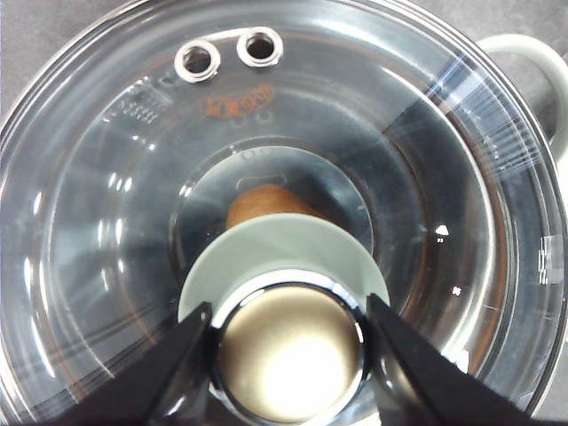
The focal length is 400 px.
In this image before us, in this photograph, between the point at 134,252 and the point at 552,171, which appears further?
the point at 134,252

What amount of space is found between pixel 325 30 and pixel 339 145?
0.11 m

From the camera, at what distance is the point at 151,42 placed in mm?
145

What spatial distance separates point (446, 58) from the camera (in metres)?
0.15

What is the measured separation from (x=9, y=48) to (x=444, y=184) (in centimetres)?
29.9

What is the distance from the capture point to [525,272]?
0.18 meters

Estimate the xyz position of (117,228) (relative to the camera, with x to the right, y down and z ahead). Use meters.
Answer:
(-0.096, 0.009, 0.218)

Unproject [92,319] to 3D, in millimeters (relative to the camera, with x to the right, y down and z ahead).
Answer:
(-101, 54, 203)

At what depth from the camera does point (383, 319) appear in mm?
111

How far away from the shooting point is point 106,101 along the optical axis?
6.20 inches

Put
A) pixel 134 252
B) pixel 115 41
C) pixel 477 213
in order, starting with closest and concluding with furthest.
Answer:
pixel 115 41 < pixel 477 213 < pixel 134 252

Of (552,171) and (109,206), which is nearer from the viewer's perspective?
(552,171)

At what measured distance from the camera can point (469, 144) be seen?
0.18 m

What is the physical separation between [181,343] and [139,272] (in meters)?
0.15

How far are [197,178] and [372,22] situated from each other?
145 millimetres

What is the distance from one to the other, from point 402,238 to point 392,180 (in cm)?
3.8

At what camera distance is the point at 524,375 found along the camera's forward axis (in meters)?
0.18

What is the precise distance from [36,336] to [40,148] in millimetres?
80

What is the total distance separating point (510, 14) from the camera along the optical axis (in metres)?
0.29

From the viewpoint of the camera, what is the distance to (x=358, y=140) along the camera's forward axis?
0.811 feet

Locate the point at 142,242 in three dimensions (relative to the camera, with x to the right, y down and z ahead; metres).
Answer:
(-0.090, 0.018, 0.238)

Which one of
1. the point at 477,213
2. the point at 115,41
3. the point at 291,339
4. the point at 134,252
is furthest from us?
the point at 134,252
